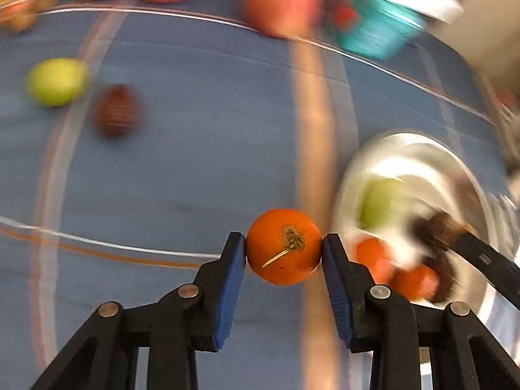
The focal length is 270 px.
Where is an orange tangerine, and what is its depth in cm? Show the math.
Location: (284, 246)
Edges: (278, 285), (288, 208)
Apparent span = √((288 - 278)² + (285 - 208)²) = 78 px
Actual span ≈ 3.3 cm
Distance from the camera = focal length × actual span / apparent span = 270 × 3.3 / 78 = 11.4 cm
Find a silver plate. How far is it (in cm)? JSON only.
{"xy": [460, 167], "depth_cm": 25.7}
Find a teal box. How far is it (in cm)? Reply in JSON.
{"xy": [376, 28], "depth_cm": 25.4}
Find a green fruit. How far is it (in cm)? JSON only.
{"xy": [55, 81], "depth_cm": 13.9}
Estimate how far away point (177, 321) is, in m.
0.061
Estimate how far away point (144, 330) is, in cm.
6.1
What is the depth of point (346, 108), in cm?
24.8
